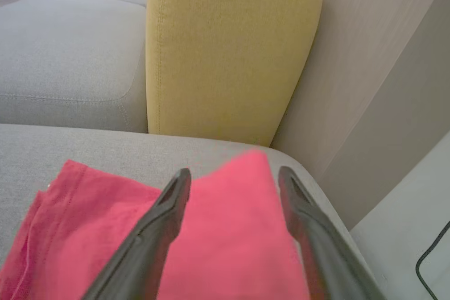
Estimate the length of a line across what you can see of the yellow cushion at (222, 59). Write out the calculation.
Actual size ~ 29.9 cm
Edge pixels: (146, 57), (304, 62)
Size in pixels = sqrt((304 - 146)**2 + (62 - 57)**2) = 158 px
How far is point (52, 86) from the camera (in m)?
0.429
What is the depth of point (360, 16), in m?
0.340
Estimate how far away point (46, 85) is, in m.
0.426
